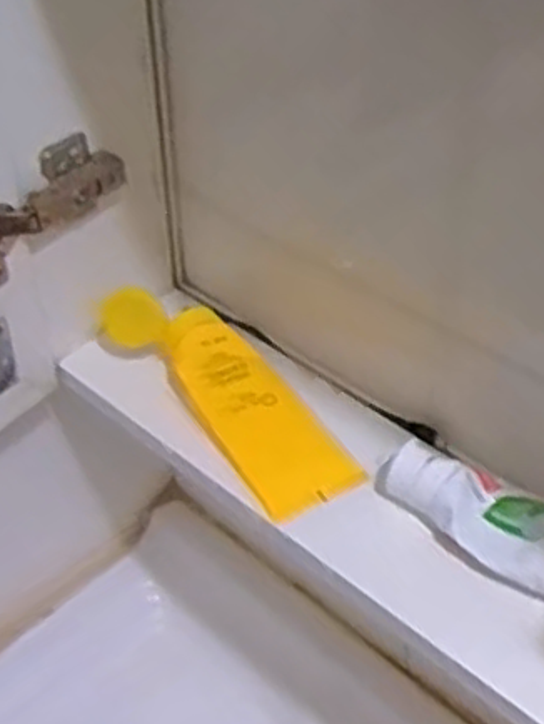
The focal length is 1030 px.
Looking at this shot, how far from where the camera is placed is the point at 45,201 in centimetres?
59.2

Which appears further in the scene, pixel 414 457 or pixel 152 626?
pixel 152 626

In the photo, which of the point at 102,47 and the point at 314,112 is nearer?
the point at 102,47

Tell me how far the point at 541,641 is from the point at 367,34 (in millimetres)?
395

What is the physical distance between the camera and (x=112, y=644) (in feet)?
2.851

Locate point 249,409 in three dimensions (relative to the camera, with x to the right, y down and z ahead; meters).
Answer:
(-0.014, 0.029, 0.619)

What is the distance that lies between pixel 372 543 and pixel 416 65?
0.322 m

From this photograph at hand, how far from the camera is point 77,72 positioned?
0.633m

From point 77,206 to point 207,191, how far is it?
130 millimetres

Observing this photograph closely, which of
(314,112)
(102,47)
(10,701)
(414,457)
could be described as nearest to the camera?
(414,457)

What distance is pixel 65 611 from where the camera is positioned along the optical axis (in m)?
0.872

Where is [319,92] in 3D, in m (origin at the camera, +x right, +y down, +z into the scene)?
(0.031, -0.179, 0.694)

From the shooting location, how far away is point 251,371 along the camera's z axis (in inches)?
24.74

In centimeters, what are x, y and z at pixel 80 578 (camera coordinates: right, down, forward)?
(-16.7, 18.9, 88.8)

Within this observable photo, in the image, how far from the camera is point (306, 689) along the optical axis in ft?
2.774

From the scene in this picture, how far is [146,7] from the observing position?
0.625 m

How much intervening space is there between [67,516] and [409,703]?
31.0 centimetres

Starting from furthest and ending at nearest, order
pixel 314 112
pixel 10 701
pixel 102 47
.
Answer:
pixel 10 701, pixel 314 112, pixel 102 47

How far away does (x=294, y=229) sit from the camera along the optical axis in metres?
0.715

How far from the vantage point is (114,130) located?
671 millimetres

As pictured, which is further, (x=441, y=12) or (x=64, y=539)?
(x=64, y=539)

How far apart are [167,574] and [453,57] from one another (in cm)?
49.3

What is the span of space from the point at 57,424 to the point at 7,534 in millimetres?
112
